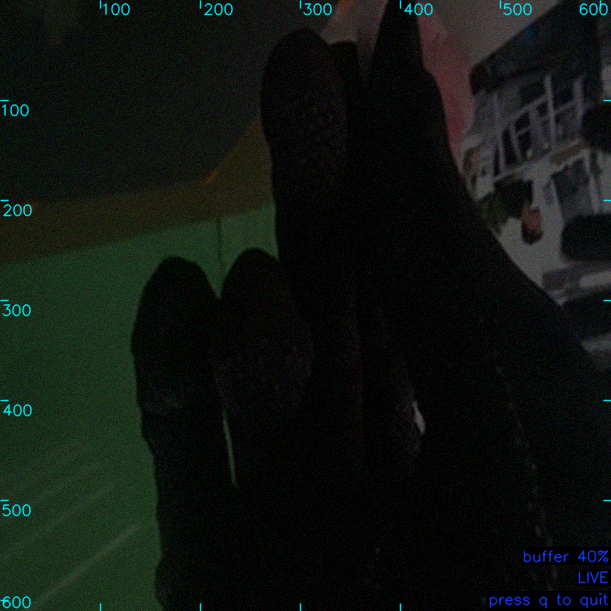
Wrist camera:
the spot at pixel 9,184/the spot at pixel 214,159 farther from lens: The spot at pixel 214,159
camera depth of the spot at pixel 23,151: 20.8 cm
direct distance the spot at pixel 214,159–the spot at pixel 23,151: 14.4 cm
